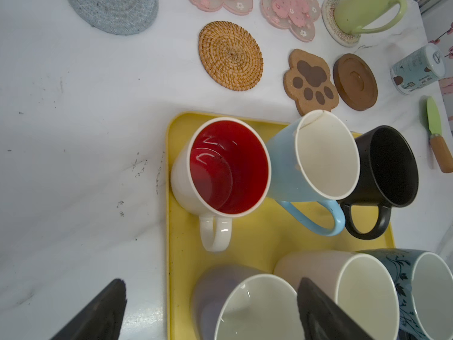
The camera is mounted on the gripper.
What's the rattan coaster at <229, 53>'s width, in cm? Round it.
11 centimeters
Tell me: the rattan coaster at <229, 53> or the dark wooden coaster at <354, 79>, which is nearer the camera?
the rattan coaster
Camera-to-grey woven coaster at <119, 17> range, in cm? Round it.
25 centimeters
